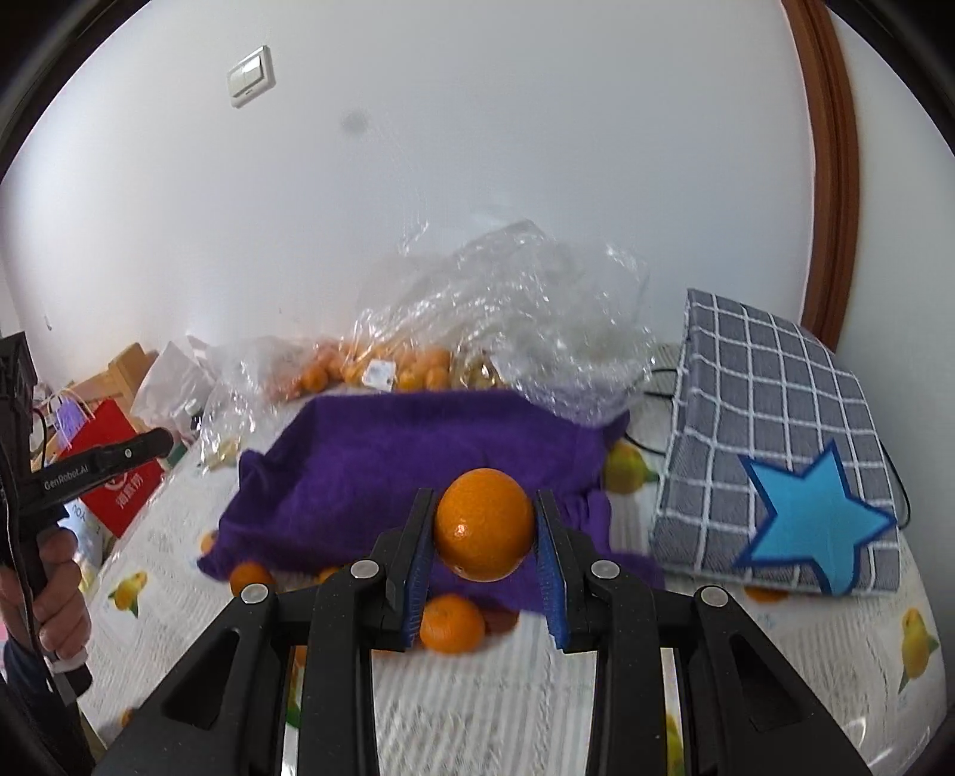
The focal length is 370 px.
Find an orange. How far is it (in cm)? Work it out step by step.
Pixel: (485, 516)
Opposite edges: (443, 495), (524, 556)
Apparent size = √((524 − 443)² + (556 − 495)²) = 101 px
Physical size ≈ 3.1 cm
Distance from the camera = focal length × physical size ÷ apparent size = 370 × 3.1 ÷ 101 = 11.4 cm
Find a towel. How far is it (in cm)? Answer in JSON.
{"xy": [343, 475], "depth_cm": 35.1}
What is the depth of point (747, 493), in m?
0.232
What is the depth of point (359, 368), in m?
0.501
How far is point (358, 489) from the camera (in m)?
0.332
